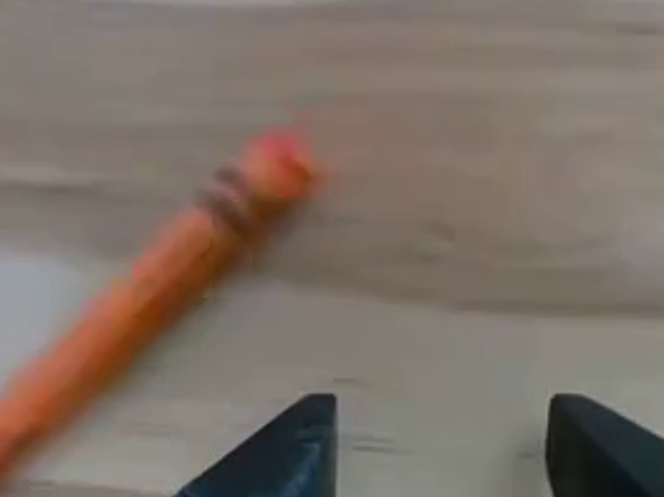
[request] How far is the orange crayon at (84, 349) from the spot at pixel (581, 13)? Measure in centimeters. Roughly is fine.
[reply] 8 cm
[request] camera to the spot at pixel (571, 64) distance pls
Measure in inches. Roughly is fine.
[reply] 4 in
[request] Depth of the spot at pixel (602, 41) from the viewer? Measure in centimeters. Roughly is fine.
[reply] 11 cm
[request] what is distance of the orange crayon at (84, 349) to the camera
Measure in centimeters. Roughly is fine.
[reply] 12 cm
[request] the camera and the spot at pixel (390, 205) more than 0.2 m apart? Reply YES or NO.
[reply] NO
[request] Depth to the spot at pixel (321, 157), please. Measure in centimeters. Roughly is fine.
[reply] 11 cm
